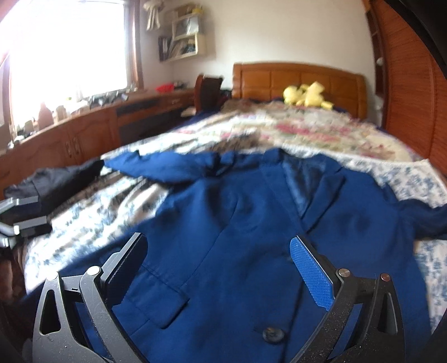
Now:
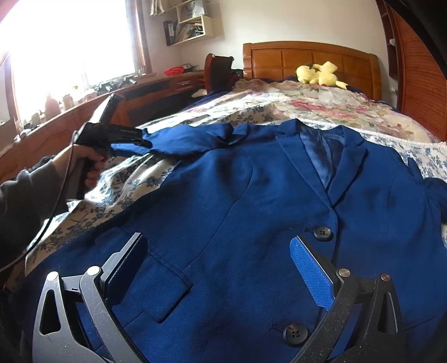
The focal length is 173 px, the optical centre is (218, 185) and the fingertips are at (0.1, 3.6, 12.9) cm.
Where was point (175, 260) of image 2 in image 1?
[174, 279]
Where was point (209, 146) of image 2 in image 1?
[199, 175]
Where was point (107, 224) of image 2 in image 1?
[109, 246]
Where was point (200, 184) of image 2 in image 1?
[192, 212]
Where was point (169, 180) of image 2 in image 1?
[163, 207]
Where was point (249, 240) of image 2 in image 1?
[235, 262]
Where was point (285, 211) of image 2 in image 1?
[265, 237]
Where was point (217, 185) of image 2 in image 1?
[207, 212]
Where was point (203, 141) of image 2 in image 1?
[194, 170]
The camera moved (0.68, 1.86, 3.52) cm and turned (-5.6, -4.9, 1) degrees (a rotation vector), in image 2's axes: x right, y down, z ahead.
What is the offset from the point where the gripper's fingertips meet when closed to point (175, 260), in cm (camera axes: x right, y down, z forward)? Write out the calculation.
In image 1: (174, 279)
Lens distortion: too large to triangulate
Depth by eye ≈ 14.7 cm
Right of the camera ≈ -4.0 cm
Down from the camera ≈ 7.1 cm
From the fingertips = (right, down, depth) - fingertips = (-4.0, 7.1, 14.7) - (0.1, 3.6, 12.9) = (-4.1, 3.5, 1.8) cm
Between the fingers? no
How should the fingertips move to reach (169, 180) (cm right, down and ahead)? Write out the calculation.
In image 1: (163, 207)
Lens distortion: small
Without the rotation = (163, 207) rotated by (5.6, 4.9, -1) degrees = (179, 190)
Shift in x = 179 - 169 = 10 px
Pixels from centre = 179 - 218 = -39 px
Depth = (focal length · move right - pixels from centre · move ahead) / shift = (173 · 0.68 - (-39) · 3.52) / 10 = (117.64 - (-137.28)) / 10 = 254.92 / 10 = 25.5 cm
Right of the camera ≈ -7.5 cm
Down from the camera ≈ -0.7 cm
From the fingertips = (right, down, depth) - fingertips = (-7.5, -0.7, 25.5) - (0.1, 3.6, 12.9) = (-7.6, -4.3, 12.6) cm
Between the fingers? no
